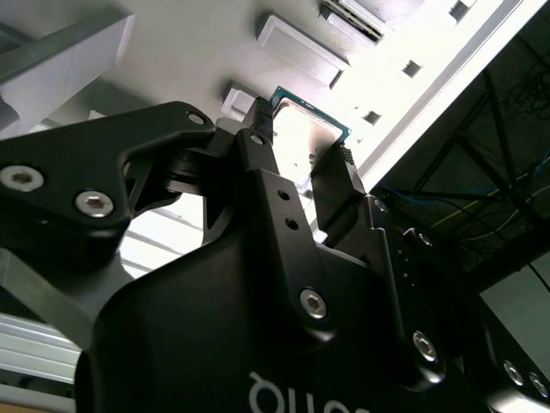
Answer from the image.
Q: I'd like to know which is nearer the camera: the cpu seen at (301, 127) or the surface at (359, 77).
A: The cpu seen at (301, 127).
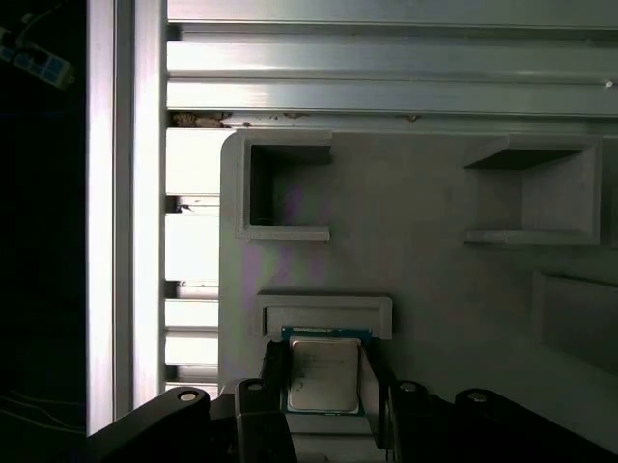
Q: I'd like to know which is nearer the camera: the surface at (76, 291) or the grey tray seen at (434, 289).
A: The grey tray seen at (434, 289).
